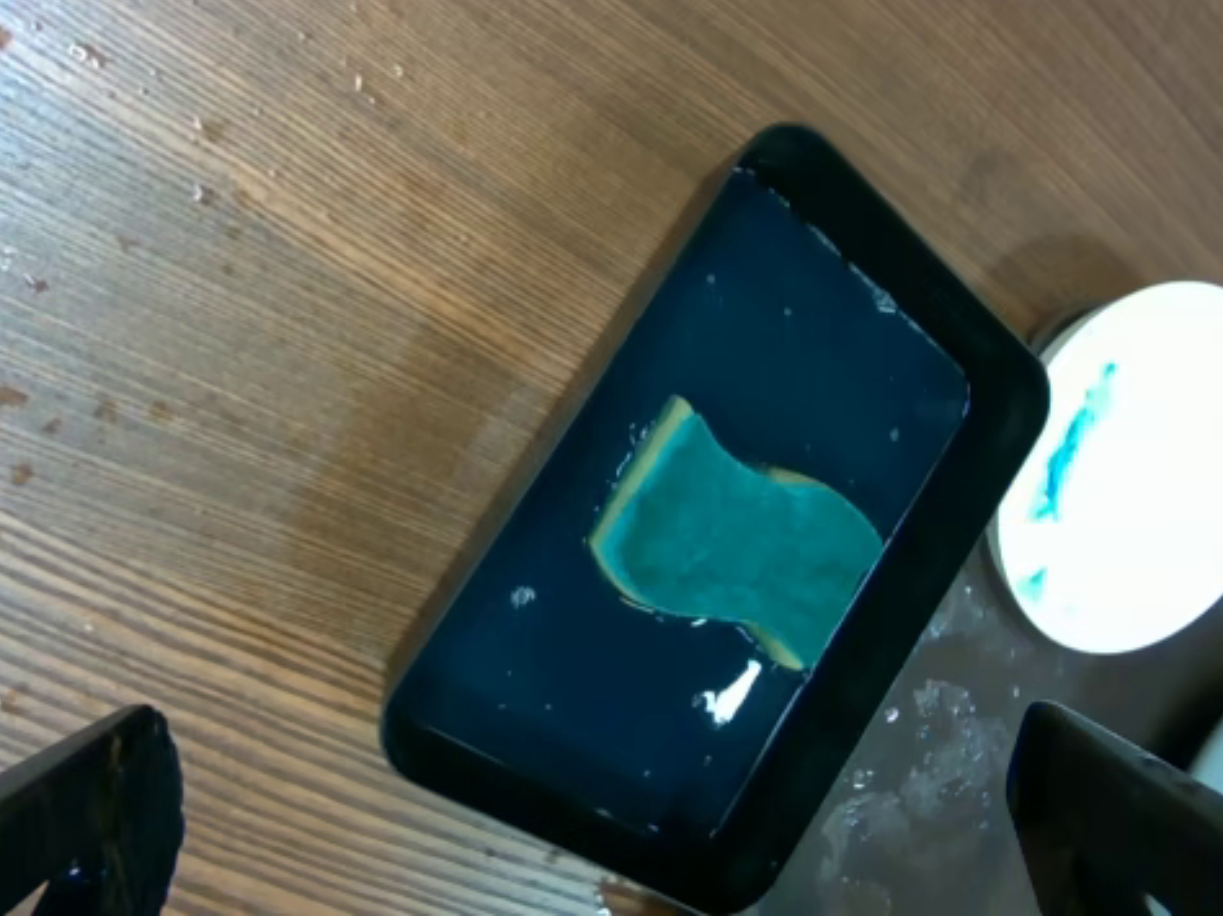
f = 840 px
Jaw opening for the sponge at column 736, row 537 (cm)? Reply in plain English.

Measured across, the sponge at column 736, row 537 comes to 6.7 cm.

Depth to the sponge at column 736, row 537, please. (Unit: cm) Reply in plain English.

The sponge at column 736, row 537 lies at roughly 32.3 cm from the camera.

